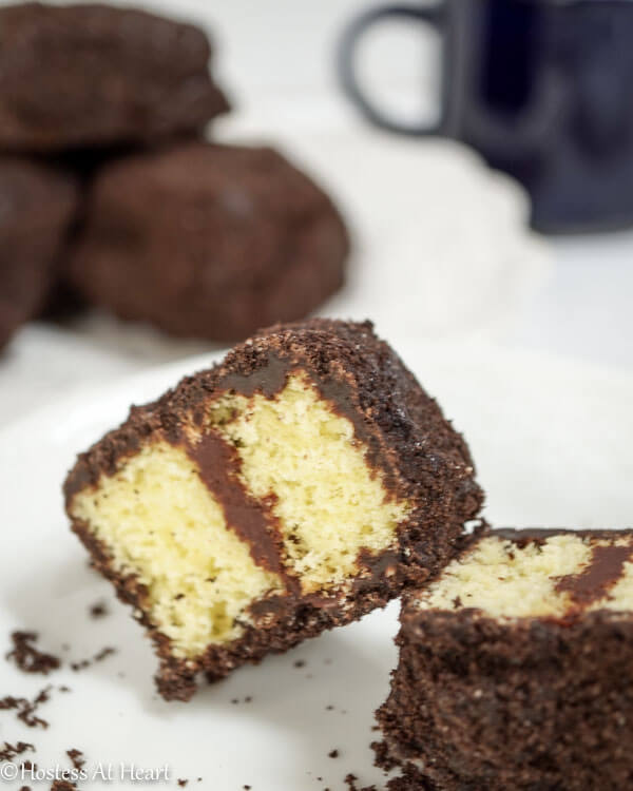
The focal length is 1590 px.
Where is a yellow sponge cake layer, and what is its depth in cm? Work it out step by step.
Location: (313, 482)
Opposite edges: (263, 396), (358, 571)
Size in pixels = sqrt((358 - 263)^2 + (571 - 396)^2) = 199 px
Actual size ≈ 3.0 cm
Depth = focal length * actual size / size in pixels = 1590 * 3.0 / 199 = 24.0 cm
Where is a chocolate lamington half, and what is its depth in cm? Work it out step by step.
Location: (273, 497)
Opposite edges: (109, 576), (441, 415)
Size in pixels = sqrt((441 - 109)^2 + (576 - 415)^2) = 369 px
Actual size ≈ 5.8 cm
Depth = focal length * actual size / size in pixels = 1590 * 5.8 / 369 = 25.0 cm
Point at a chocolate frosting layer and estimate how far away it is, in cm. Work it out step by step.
Location: (237, 500)
Opposite edges: (202, 437), (283, 575)
Size in pixels = sqrt((283 - 202)^2 + (575 - 437)^2) = 160 px
Actual size ≈ 2.5 cm
Depth = focal length * actual size / size in pixels = 1590 * 2.5 / 160 = 24.8 cm
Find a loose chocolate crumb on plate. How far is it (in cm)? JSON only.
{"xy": [31, 654], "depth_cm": 26.4}
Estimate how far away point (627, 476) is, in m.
0.288
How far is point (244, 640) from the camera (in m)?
0.257
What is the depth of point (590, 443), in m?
0.295
